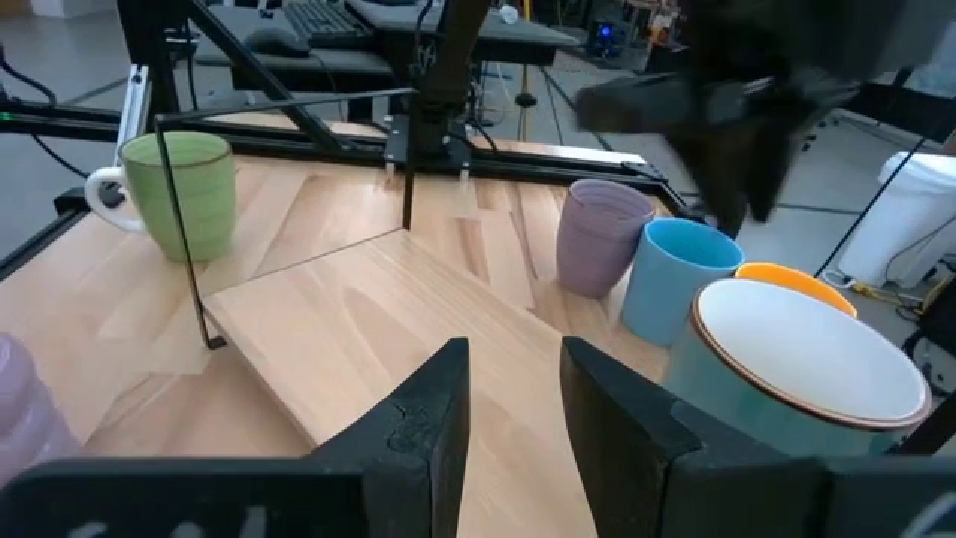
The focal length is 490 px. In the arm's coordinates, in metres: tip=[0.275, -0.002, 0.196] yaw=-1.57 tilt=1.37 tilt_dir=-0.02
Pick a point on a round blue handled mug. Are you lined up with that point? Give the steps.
Round blue handled mug: at (781, 365)
Going straight down, the gripper lands: below the image
Gap right in the image: about 0.126 m
Gap up in the image: about 0.069 m
Image right, in the arm's axes = (cos(yaw), sin(yaw)) = (cos(-1.57), sin(-1.57)) = (0.001, -1.000)
Image up, in the arm's axes = (-sin(yaw), cos(yaw)) = (1.000, 0.001)
Move = gap right * image right + gap up * image up = 0.126 * (0.001, -1.000) + 0.069 * (1.000, 0.001) = (0.069, -0.126) m
Goal = tip + move = (0.275, -0.002) + (0.069, -0.126) = (0.344, -0.128) m
Distance to move = sqrt(0.069^2 + (-0.126)^2) = 0.144 m
Lined up (within 0.02 m)? 0.144 >= 0.02, so no
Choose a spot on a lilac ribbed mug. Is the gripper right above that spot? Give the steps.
Lilac ribbed mug: at (605, 214)
Going straight down, the gripper lands: below the image
Gap right in the image: about 0.125 m
Gap up in the image: about 0.333 m
Image right, in the arm's axes = (cos(yaw), sin(yaw)) = (cos(-1.57), sin(-1.57)) = (0.001, -1.000)
Image up, in the arm's axes = (-sin(yaw), cos(yaw)) = (1.000, 0.001)
Move = gap right * image right + gap up * image up = 0.125 * (0.001, -1.000) + 0.333 * (1.000, 0.001) = (0.333, -0.125) m
Goal = tip + move = (0.275, -0.002) + (0.333, -0.125) = (0.608, -0.127) m
Distance to move = sqrt(0.333^2 + (-0.125)^2) = 0.356 m
Lined up (within 0.02 m)? 0.356 >= 0.02, so no
